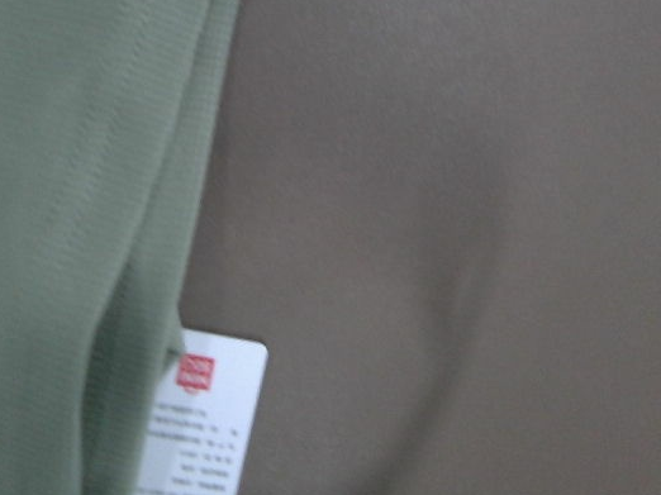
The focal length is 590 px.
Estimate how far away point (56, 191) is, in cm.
16.6
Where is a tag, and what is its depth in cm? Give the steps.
Position in the image: (199, 429)
Edges: (153, 411), (250, 432)
Span in pixels = sqrt((250 - 153)^2 + (432 - 411)^2) = 99 px
Real span: about 3.1 cm
Depth = focal length * real span / span in pixels = 590 * 3.1 / 99 = 18.5 cm
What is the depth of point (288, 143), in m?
0.180
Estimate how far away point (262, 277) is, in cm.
18.3
